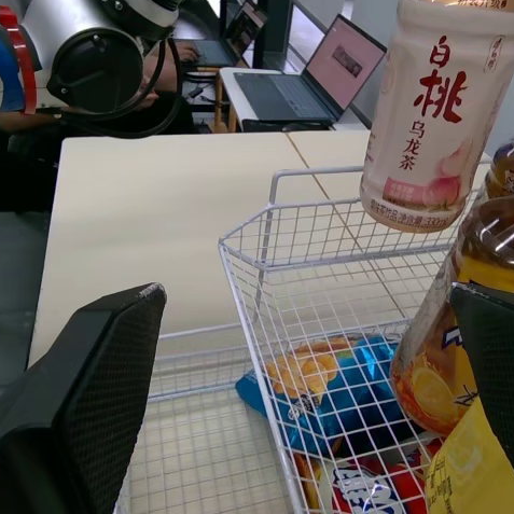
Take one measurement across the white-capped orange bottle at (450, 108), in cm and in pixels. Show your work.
Real span ≈ 5.6 cm
Opposite edges: (381, 93), (495, 119)
Span in the image = √((495 − 381)² + (119 − 93)²) = 117 px
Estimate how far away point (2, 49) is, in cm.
26.0
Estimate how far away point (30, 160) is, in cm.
96.3
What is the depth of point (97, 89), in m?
0.298
